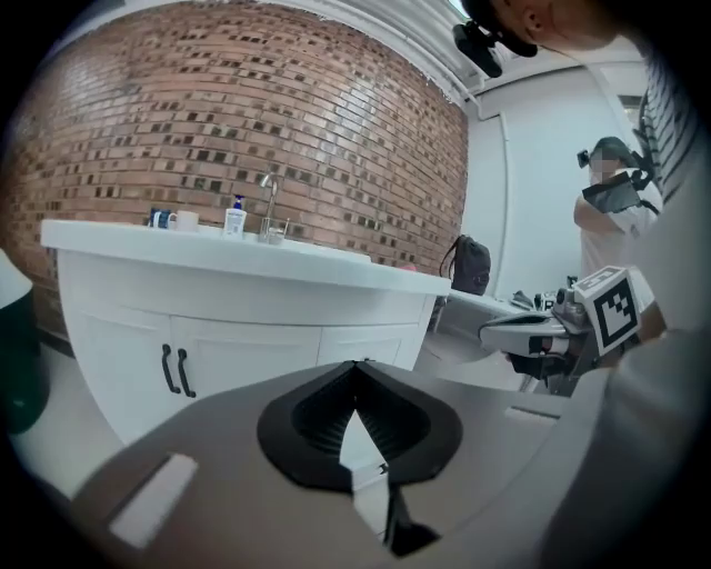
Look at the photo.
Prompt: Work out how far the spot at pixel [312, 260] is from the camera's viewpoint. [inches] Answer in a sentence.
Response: The depth is 10.4in.

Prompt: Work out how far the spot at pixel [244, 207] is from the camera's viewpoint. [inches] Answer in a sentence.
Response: The depth is 23.0in.

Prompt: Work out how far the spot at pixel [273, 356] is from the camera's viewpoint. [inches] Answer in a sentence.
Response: The depth is 12.0in.

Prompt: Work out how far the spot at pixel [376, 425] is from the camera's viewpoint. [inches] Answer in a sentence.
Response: The depth is 3.2in.

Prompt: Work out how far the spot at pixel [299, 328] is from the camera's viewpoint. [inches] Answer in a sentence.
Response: The depth is 12.4in.

